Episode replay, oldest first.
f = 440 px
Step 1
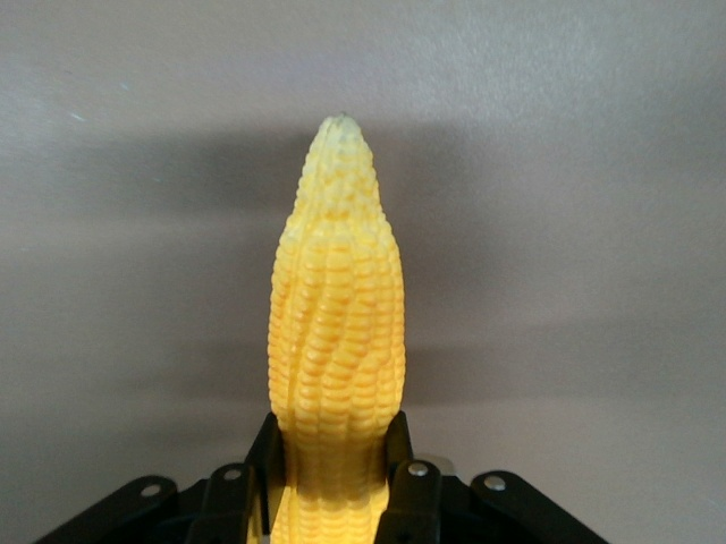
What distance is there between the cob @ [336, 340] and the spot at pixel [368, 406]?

Between the cob @ [336, 340] and the spot at pixel [368, 406], the distance is 2.4 cm.

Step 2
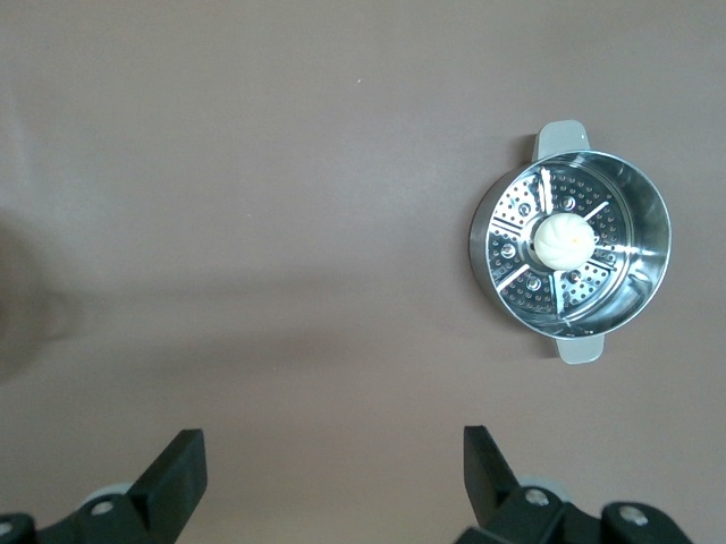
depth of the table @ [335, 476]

The depth of the table @ [335, 476] is 65.4 cm.

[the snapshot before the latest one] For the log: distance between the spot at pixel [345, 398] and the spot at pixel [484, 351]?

The estimated distance from the spot at pixel [484, 351] to the spot at pixel [345, 398] is 7.7 cm.

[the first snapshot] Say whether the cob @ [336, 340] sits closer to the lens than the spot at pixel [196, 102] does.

yes

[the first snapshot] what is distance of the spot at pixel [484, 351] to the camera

The distance from the camera to the spot at pixel [484, 351] comes out to 18.5 cm.

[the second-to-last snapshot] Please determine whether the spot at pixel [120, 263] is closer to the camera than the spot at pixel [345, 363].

no

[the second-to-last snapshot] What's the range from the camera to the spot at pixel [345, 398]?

Seen from the camera, the spot at pixel [345, 398] lies at a depth of 13.3 cm.

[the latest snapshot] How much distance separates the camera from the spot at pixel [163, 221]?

The distance between the lens and the spot at pixel [163, 221] is 59.9 cm.

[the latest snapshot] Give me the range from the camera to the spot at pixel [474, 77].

Seen from the camera, the spot at pixel [474, 77] lies at a depth of 58.7 cm.

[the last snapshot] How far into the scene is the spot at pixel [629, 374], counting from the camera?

The distance from the camera to the spot at pixel [629, 374] is 64.9 cm.

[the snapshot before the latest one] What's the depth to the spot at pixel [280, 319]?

The spot at pixel [280, 319] sits 13.6 cm from the camera.

